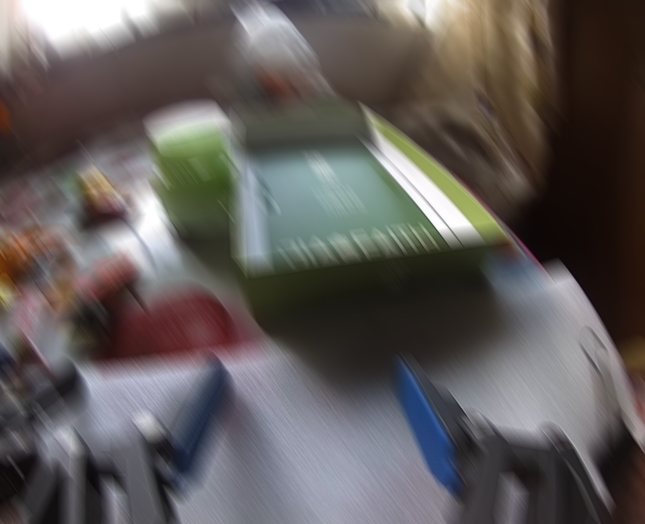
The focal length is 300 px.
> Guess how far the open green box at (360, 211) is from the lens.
Depth: 21.5 cm.
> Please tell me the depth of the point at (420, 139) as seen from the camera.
Estimated at 59.2 cm.
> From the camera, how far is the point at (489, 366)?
The camera is 12.1 cm from the point at (489, 366).
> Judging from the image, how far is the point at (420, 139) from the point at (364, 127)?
Somewhere around 33.1 cm.
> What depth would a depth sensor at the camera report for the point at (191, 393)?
It's roughly 8.4 cm from the lens.
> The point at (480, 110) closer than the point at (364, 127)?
No
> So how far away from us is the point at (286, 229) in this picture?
Estimated at 19.7 cm.
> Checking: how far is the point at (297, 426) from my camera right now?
Around 10.3 cm.
